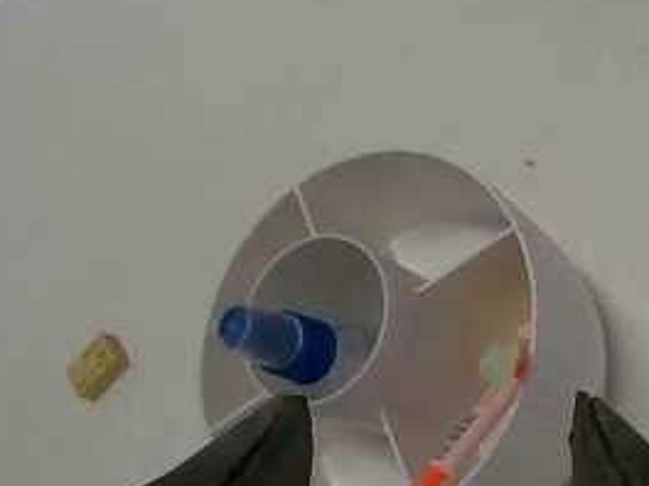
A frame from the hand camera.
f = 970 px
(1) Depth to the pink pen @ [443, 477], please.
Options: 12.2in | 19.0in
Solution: 12.2in
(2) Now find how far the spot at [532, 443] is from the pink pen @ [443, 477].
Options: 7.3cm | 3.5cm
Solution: 3.5cm
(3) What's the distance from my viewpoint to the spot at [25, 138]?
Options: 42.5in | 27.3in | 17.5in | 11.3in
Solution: 27.3in
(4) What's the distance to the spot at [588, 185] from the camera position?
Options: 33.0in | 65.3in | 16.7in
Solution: 16.7in
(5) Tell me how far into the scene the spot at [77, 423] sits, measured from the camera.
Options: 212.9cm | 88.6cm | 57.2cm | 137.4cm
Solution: 57.2cm
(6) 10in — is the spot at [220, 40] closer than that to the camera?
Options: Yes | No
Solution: No
